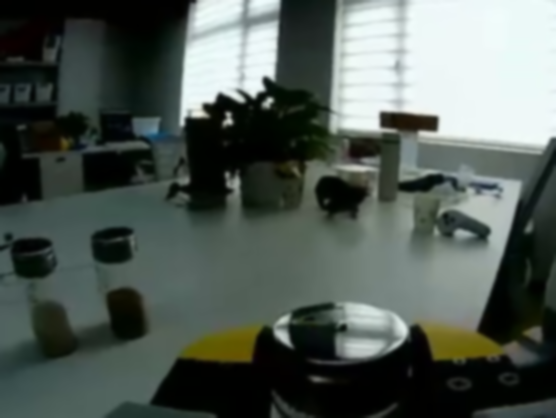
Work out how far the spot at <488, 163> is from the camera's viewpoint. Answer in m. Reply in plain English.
From where the picture was taken, the spot at <488, 163> is about 1.91 m away.
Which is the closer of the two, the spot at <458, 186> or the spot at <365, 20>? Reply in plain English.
Measured from the camera, the closer of the spot at <458, 186> and the spot at <365, 20> is the spot at <458, 186>.
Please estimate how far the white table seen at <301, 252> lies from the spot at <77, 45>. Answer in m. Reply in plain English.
In the real scene, the white table seen at <301, 252> and the spot at <77, 45> are separated by 5.02 m, point to point.
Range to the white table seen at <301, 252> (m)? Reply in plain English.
Relative to the camera, the white table seen at <301, 252> sits at a depth of 0.66 m.
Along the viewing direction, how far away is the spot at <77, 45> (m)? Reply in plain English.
The z-distance from the camera to the spot at <77, 45> is 3.98 m.
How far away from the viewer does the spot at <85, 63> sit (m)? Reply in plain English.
The spot at <85, 63> has a depth from the camera of 4.14 m.
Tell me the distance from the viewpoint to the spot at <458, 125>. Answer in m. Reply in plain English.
The camera sees the spot at <458, 125> at a depth of 2.01 m.
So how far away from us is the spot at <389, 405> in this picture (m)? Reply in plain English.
The spot at <389, 405> is at a depth of 0.09 m.
